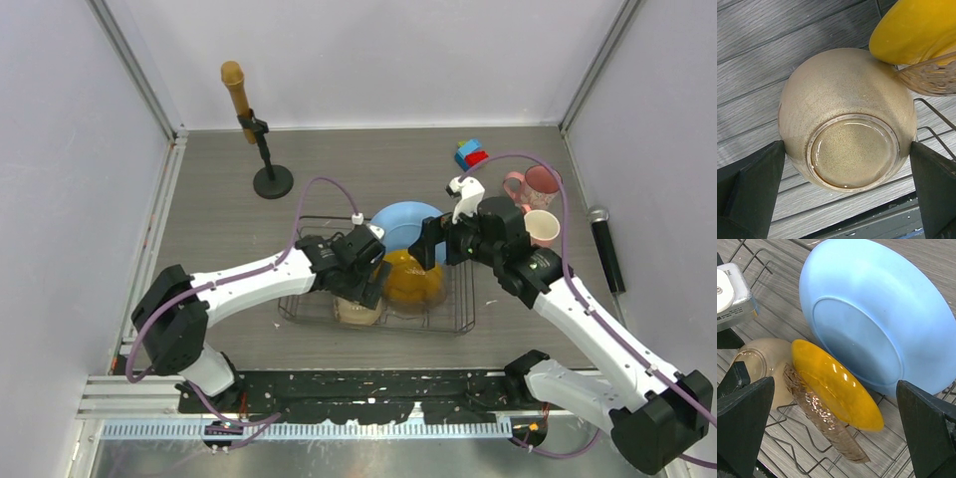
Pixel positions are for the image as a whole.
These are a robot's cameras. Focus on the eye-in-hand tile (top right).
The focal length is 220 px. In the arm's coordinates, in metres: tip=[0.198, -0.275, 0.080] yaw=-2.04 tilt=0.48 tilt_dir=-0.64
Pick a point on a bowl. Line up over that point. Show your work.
Bowl: pixel (848, 124)
Going straight down, the gripper lands at: (845, 146)
Gap right in the picture ≈ 0.000 m
Gap up in the picture ≈ 0.026 m
Picture right, in the arm's axes = (cos(yaw), sin(yaw)) = (cos(-2.04), sin(-2.04)) = (-0.452, -0.892)
Picture up, in the arm's axes = (-sin(yaw), cos(yaw)) = (0.892, -0.452)
Move = gap right × picture right + gap up × picture up = 0.000 × (-0.452, -0.892) + 0.026 × (0.892, -0.452) = (0.023, -0.012) m
New position = tip + move = (0.198, -0.275) + (0.023, -0.012) = (0.221, -0.287) m
Length of the move = √(0.023² + (-0.012)²) = 0.026 m
Lined up to begin with (within 0.02 m)? 0.026 ≥ 0.02, so no
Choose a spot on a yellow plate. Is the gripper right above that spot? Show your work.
Yellow plate: pixel (947, 24)
Going straight down, the gripper lands at: (845, 146)
Gap right in the picture ≈ 0.038 m
Gap up in the picture ≈ 0.077 m
Picture right, in the arm's axes = (cos(yaw), sin(yaw)) = (cos(-2.04), sin(-2.04)) = (-0.452, -0.892)
Picture up, in the arm's axes = (-sin(yaw), cos(yaw)) = (0.892, -0.452)
Move = gap right × picture right + gap up × picture up = 0.038 × (-0.452, -0.892) + 0.077 × (0.892, -0.452) = (0.052, -0.069) m
New position = tip + move = (0.198, -0.275) + (0.052, -0.069) = (0.250, -0.344) m
Length of the move = √(0.052² + (-0.069)²) = 0.086 m
Lined up (within 0.02 m)? 0.086 ≥ 0.02, so no
